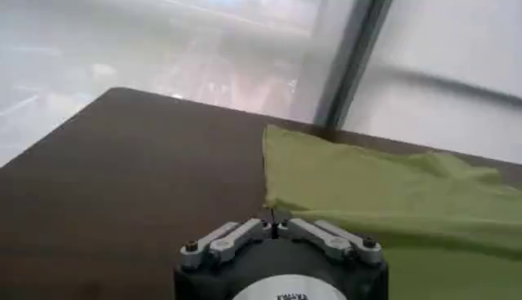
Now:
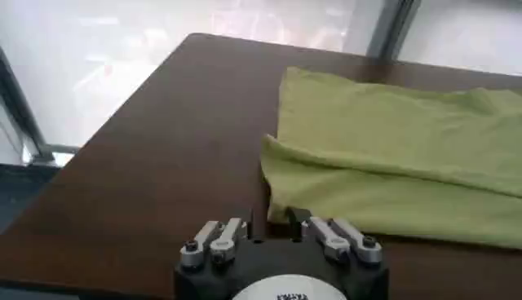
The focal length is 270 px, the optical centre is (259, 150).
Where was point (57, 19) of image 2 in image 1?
out of view
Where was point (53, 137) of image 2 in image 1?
out of view
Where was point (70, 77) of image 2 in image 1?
out of view
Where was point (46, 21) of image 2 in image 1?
out of view
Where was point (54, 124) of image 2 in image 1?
out of view
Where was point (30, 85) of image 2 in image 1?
out of view
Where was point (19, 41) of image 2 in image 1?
out of view
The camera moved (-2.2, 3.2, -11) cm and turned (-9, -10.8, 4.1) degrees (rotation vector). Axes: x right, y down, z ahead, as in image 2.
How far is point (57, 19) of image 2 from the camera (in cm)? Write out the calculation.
Match in image 1: out of view, so can't triangulate
Depth: about 72.5 cm
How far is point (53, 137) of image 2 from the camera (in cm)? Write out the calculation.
Match in image 1: out of view, so can't triangulate
Depth: about 98.7 cm
